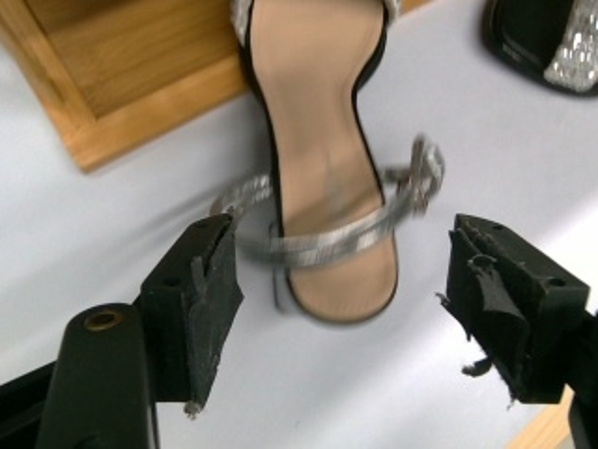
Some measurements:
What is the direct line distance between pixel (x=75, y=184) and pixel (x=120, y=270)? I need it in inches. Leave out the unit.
2.1
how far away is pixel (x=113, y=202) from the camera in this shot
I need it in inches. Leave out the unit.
8.6
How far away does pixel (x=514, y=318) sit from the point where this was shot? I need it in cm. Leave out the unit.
7.3
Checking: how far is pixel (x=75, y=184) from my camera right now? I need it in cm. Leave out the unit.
21.8
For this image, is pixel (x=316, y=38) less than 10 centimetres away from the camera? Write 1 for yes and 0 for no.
0
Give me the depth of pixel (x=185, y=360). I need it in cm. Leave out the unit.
7.4
